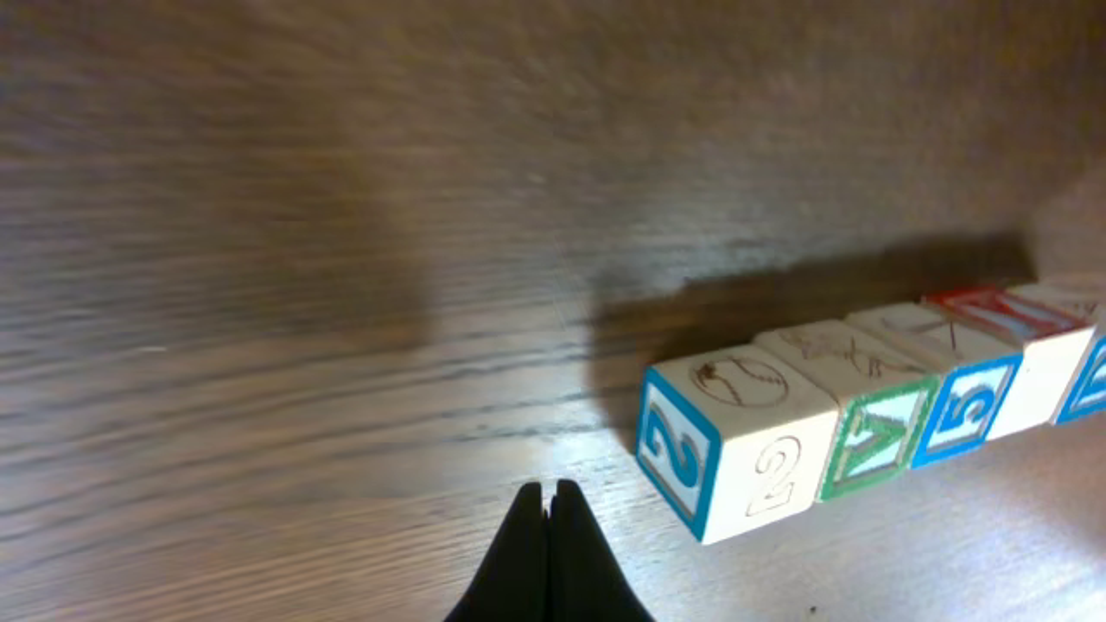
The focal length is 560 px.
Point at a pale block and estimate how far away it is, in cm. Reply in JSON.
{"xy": [1046, 330], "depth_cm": 13.9}
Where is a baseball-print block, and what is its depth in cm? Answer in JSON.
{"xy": [738, 420], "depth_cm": 10.8}
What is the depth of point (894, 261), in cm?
15.0
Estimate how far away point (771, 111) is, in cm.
11.5
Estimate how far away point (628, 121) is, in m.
0.104
